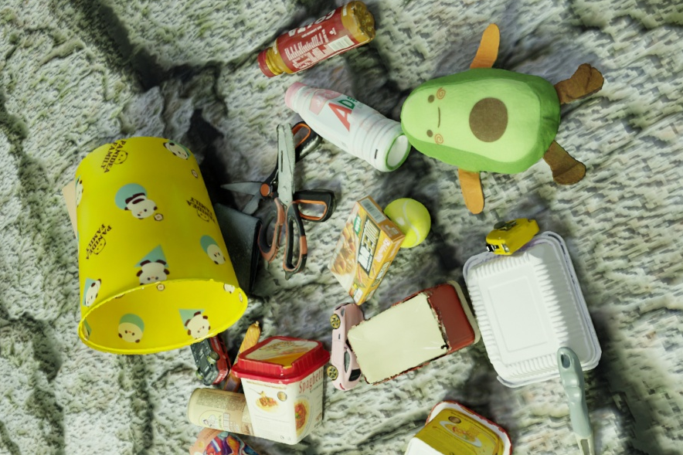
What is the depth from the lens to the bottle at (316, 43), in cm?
99.1
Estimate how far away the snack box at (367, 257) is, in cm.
94.1
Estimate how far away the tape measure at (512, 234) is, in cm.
85.9
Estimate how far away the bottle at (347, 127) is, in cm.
96.8
